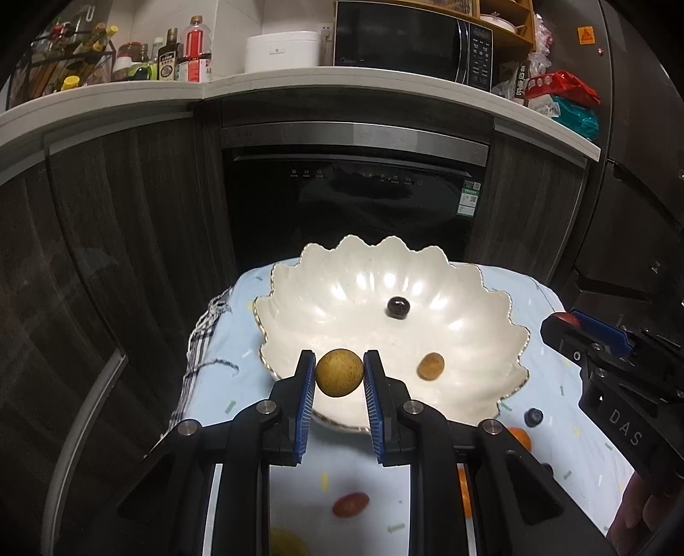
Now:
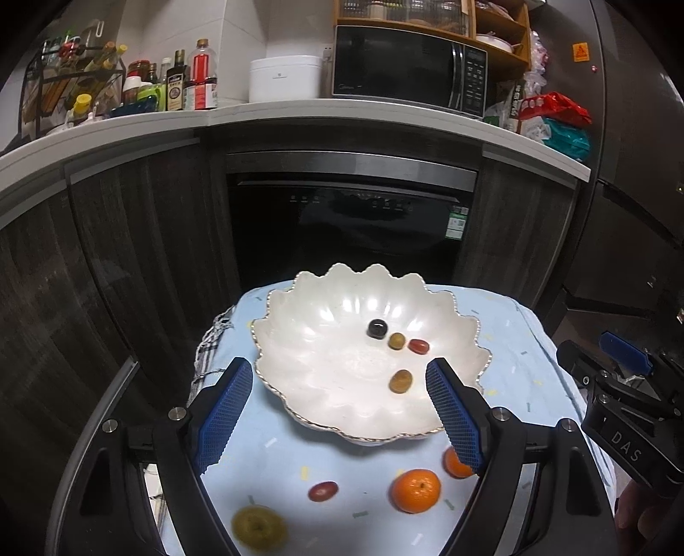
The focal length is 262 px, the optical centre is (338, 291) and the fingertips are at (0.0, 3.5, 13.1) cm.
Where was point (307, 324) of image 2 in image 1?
[317, 304]
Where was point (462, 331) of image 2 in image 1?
[493, 308]
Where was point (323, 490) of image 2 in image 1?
[351, 504]
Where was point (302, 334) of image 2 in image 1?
[312, 314]
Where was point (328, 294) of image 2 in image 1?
[339, 270]
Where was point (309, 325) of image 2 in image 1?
[319, 305]
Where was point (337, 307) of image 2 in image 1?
[349, 284]
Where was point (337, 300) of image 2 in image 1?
[349, 276]
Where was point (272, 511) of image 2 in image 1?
[289, 533]
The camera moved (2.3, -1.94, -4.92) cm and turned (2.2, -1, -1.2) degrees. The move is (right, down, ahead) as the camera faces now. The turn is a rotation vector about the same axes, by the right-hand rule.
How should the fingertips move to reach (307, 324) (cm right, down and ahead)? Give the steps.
Same point in image 1: (317, 304)
Lens distortion: small
Corrected for the turn = (317, 304) rotated by (-2.2, 1, 1.2) degrees = (321, 314)
Parallax in x = 321 − 307 = 14 px
Pixels from centre = 321 − 338 = -17 px
Depth = (focal length × move right − pixels from centre × move ahead) ÷ parallax = (262 × 2.3 − (-17) × (-4.92)) ÷ 14 = (602.6 − 83.64) ÷ 14 = 518.96 ÷ 14 = 37.1 cm
Right of the camera = (x − centre x) × depth ÷ focal length = (307 − 338) × 37.1 ÷ 262 = -4.4 cm
Down from the camera = (y − centre y) × depth ÷ focal length = (324 − 291) × 37.1 ÷ 262 = 4.7 cm
From the fingertips = (right, down, depth) − fingertips = (-4.4, 4.7, 37.1) − (0.0, 3.5, 13.1) = (-4.4, 1.2, 24.0) cm
Between the fingers? no
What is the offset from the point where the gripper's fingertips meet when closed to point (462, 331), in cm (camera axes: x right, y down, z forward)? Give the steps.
Same point in image 1: (493, 308)
Lens distortion: too large to triangulate
Depth by eye ≈ 32.4 cm
Right of the camera ≈ 16.9 cm
Down from the camera ≈ 5.5 cm
From the fingertips = (right, down, depth) − fingertips = (16.9, 5.5, 32.4) − (0.0, 3.5, 13.1) = (16.9, 2.0, 19.3) cm
Between the fingers? no
